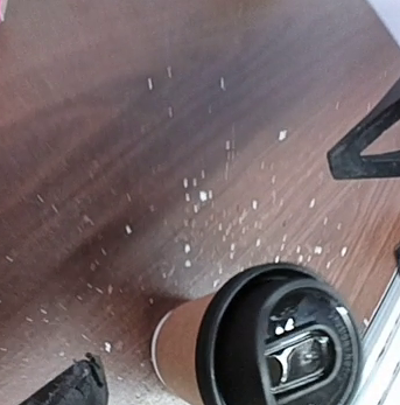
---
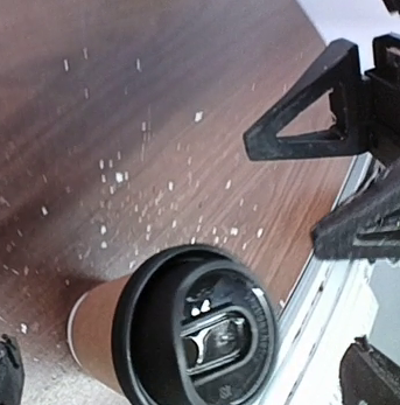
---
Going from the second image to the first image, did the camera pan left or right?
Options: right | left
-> left
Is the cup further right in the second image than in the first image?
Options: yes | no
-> no
